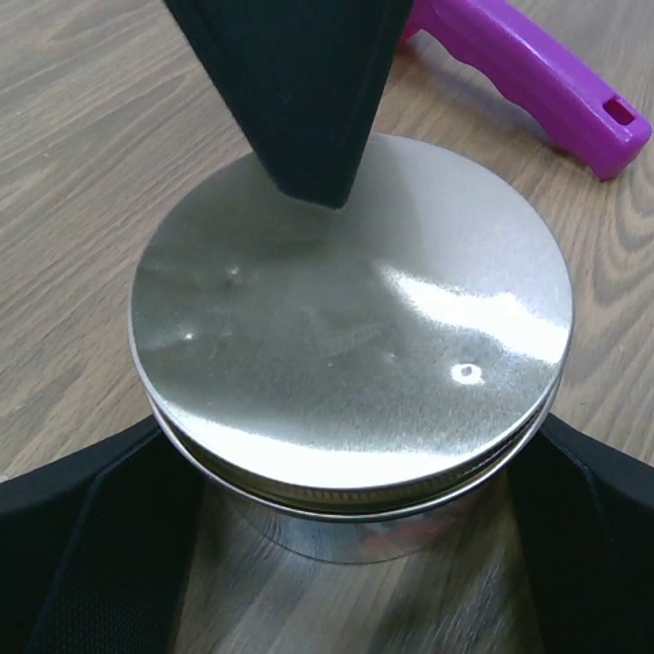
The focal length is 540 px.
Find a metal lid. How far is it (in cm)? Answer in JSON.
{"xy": [350, 360], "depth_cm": 8.9}
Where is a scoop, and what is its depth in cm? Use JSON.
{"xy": [583, 115], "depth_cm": 20.4}
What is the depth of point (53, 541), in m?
0.07
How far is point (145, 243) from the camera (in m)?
0.19
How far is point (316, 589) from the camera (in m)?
0.13
